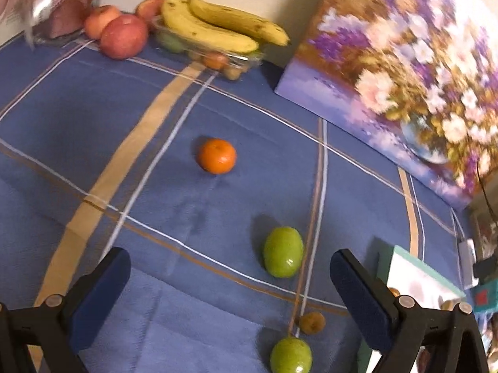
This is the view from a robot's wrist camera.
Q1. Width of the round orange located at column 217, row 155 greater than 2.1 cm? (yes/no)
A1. Yes.

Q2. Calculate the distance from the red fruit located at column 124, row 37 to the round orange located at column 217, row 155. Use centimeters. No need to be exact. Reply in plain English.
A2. The real-world distance between the red fruit located at column 124, row 37 and the round orange located at column 217, row 155 is approximately 23 cm.

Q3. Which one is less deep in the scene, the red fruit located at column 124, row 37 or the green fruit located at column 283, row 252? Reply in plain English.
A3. Of the red fruit located at column 124, row 37 and the green fruit located at column 283, row 252, nearest the camera position is the green fruit.

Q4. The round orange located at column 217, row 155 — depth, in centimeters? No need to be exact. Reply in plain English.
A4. The distance from the camera to the round orange located at column 217, row 155 is 25 cm.

